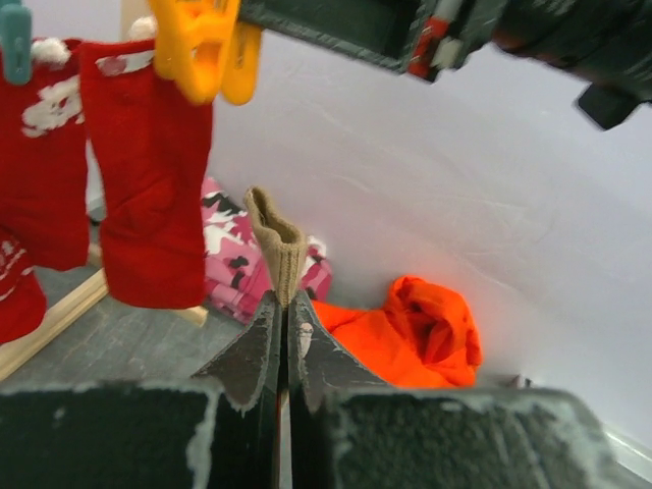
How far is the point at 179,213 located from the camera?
0.303m

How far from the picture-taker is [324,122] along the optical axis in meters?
0.648

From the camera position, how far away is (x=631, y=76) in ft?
0.633

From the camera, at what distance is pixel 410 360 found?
1.997ft

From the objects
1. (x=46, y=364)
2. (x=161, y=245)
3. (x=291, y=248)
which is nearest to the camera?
(x=291, y=248)

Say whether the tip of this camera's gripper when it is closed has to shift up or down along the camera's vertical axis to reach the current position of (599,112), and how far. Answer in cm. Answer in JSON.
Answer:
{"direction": "up", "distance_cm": 7.9}

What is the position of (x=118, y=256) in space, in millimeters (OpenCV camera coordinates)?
(-150, 8, 308)

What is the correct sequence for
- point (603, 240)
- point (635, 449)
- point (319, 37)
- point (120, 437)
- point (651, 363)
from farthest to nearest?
point (635, 449) → point (651, 363) → point (603, 240) → point (319, 37) → point (120, 437)

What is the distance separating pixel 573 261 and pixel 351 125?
34.4 centimetres

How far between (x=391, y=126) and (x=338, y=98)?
85 millimetres

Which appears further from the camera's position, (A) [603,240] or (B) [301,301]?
(A) [603,240]

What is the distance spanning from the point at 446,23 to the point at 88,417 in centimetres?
16.5

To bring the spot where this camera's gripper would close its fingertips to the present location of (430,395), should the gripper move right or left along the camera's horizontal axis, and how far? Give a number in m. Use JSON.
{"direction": "right", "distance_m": 0.021}

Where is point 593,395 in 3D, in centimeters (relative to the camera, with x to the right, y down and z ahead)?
(39.7, 22.6, 68.4)

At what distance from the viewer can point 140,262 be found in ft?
1.022

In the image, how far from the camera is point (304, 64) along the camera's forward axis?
24.32 inches

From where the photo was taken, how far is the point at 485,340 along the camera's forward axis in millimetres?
718

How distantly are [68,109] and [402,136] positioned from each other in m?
0.425

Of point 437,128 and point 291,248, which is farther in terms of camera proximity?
point 437,128

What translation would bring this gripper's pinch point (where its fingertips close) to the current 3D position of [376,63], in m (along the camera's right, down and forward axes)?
(0.031, -0.083, 0.008)

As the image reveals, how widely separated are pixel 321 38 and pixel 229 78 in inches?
1.53

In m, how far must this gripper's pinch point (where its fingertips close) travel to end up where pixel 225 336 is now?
0.472

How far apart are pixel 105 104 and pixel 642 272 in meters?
0.620

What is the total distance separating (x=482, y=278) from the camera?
2.180 feet

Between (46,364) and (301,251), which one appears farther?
(46,364)

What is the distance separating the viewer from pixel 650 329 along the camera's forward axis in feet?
1.967

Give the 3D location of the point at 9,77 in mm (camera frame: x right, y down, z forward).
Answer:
(-203, -107, 265)
